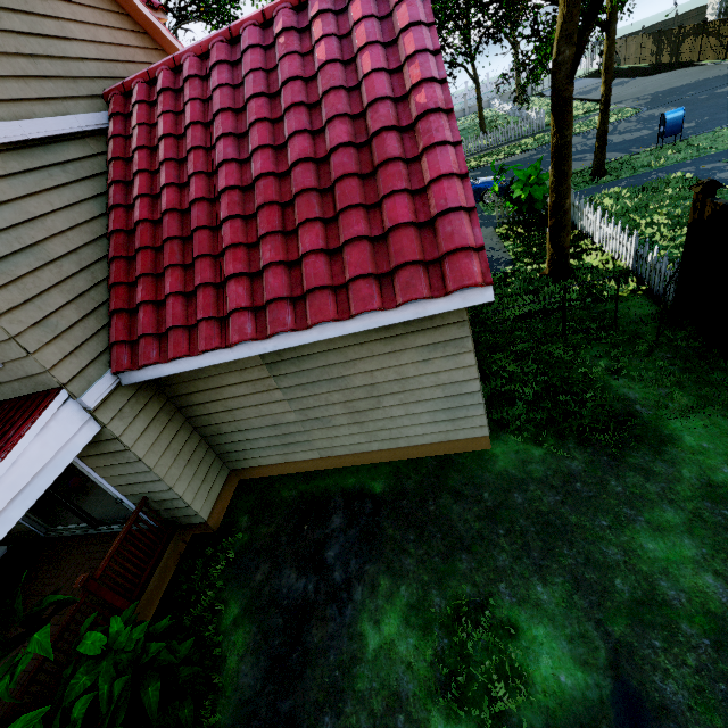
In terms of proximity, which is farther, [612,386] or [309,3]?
[612,386]

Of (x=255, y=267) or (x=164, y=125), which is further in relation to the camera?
(x=164, y=125)

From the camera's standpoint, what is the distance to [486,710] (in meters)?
3.70

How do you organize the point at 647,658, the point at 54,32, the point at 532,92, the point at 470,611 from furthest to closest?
1. the point at 532,92
2. the point at 54,32
3. the point at 470,611
4. the point at 647,658

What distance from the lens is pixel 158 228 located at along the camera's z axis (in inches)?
211

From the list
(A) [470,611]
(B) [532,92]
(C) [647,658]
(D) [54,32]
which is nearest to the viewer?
(C) [647,658]

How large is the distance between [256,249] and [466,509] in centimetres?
476

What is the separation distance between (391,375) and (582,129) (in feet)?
80.6

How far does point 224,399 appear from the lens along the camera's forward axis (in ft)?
19.9

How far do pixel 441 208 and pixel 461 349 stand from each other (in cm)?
186

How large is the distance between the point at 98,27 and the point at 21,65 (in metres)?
2.24

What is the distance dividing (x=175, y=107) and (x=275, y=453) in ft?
19.2

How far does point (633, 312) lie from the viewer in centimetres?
757

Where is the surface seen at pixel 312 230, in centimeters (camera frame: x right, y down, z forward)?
(-63, -163, 445)

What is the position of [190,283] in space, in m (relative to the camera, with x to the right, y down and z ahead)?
(-2.39, -1.10, 5.01)

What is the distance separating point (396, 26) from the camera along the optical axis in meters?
4.54

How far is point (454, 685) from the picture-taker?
3.88 meters

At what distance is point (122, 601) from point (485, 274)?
6.74m

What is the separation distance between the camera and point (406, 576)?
4.99 meters

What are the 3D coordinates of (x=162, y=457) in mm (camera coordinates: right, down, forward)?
(-3220, 1497, 5805)

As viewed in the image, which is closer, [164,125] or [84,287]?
[84,287]

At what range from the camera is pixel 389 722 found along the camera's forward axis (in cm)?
389

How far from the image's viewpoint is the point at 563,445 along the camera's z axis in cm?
573
